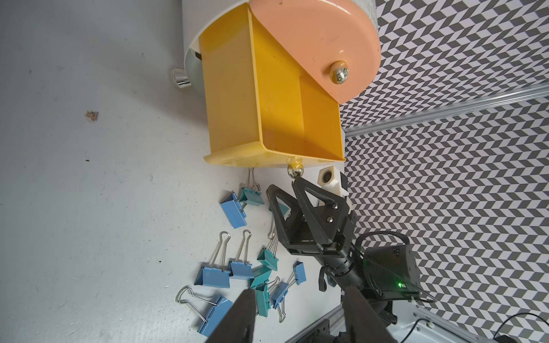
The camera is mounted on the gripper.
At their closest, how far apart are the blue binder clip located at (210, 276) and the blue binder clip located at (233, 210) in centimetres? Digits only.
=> 2.4
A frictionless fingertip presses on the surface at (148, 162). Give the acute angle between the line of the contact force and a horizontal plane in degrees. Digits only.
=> 90
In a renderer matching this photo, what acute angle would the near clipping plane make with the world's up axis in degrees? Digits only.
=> 37
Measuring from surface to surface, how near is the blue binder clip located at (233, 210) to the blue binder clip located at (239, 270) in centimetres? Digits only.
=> 3.0
